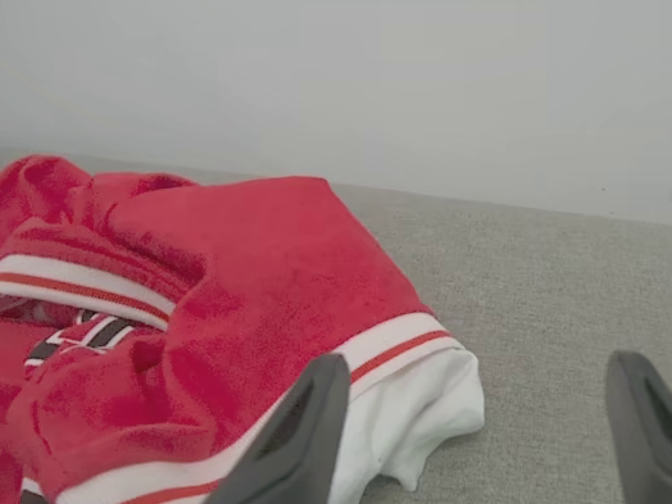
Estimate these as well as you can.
Estimate how far from the lens the garment at pixel (67, 377) is. Answer: That's 19.1 centimeters.
Which one is more in the foreground, point (571, 475) or point (319, 418)? Answer: point (319, 418)
Guess how far point (319, 381) is from the lens. Answer: Point (319, 381) sits about 10.2 centimeters away.
Give the 3D distance separating point (319, 381) and the garment at pixel (67, 377). Answer: I get 11.5 centimeters.
Taking 40 centimeters as the threshold, is point (467, 432) beyond it from the camera? True or false? Answer: False
Where along the depth axis is point (600, 159), counting from the camera? Answer: About 53.2 centimeters.
